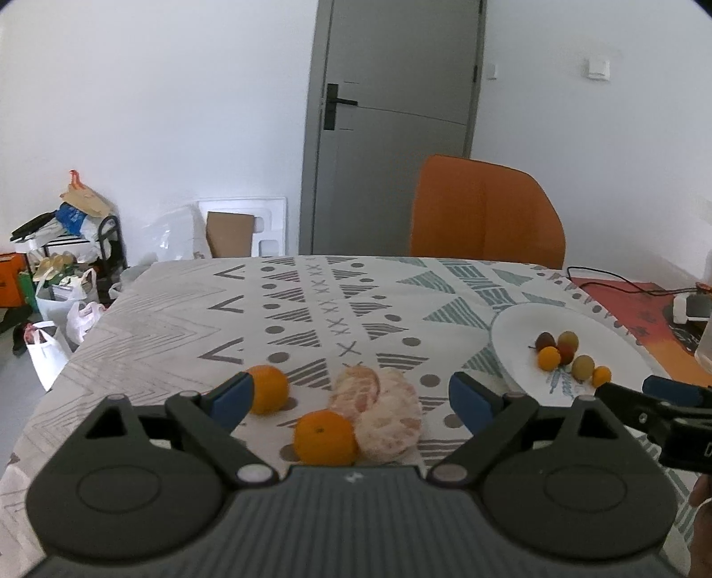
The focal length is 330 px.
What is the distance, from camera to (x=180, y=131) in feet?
4.268

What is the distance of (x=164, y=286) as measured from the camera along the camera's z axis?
37.6 cm

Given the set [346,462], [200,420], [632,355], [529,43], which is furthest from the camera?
[529,43]

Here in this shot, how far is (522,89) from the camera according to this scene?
114.4 centimetres

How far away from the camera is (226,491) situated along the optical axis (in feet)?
0.173

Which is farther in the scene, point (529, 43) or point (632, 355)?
point (529, 43)

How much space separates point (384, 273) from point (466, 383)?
338 millimetres

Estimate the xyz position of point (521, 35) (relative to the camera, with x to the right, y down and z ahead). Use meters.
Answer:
(0.754, -1.165, 1.048)

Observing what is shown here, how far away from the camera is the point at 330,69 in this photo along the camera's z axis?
51.70 inches

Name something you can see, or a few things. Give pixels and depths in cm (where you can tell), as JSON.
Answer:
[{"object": "grey door", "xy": [393, 124], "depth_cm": 149.9}, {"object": "white plate", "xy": [513, 352], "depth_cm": 29.4}, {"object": "clear cup", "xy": [708, 352]}, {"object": "orange chair", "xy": [486, 214], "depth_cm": 79.6}]

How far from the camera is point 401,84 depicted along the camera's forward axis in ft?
4.609

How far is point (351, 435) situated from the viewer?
19.0 cm

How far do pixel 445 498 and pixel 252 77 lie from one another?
1659mm

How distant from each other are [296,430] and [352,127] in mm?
1543

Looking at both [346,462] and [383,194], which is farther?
[383,194]

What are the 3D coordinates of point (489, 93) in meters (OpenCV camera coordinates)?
(0.678, -1.002, 1.384)

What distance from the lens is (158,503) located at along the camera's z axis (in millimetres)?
43

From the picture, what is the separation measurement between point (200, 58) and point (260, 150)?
1.900ft
